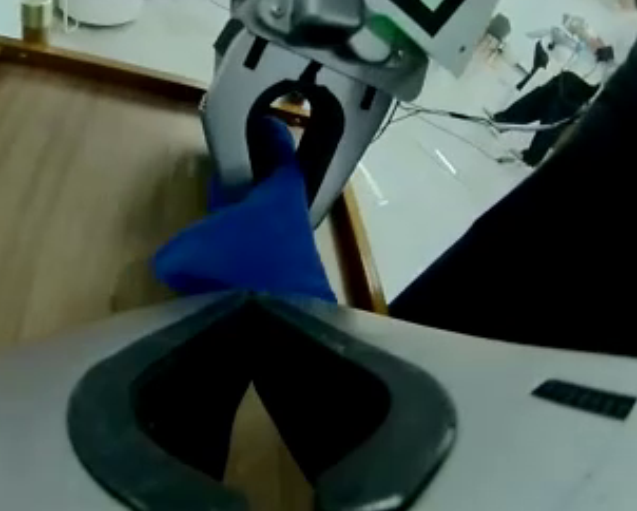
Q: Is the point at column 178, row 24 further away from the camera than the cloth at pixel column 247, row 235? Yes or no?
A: Yes
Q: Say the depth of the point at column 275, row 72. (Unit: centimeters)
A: 12.8 centimeters
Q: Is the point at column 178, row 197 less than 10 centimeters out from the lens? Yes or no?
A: No
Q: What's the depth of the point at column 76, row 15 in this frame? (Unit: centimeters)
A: 88.7 centimeters
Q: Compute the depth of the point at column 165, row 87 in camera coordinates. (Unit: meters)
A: 0.199 meters
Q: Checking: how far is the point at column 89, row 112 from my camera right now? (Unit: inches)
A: 6.4 inches
